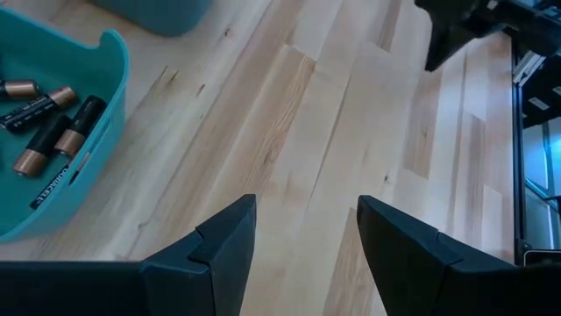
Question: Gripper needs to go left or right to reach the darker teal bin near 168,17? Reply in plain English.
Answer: My answer: left.

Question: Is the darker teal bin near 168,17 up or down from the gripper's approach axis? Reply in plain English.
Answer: It's up.

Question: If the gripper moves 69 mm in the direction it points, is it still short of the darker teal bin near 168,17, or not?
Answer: Yes

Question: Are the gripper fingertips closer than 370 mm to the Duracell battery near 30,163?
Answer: Yes

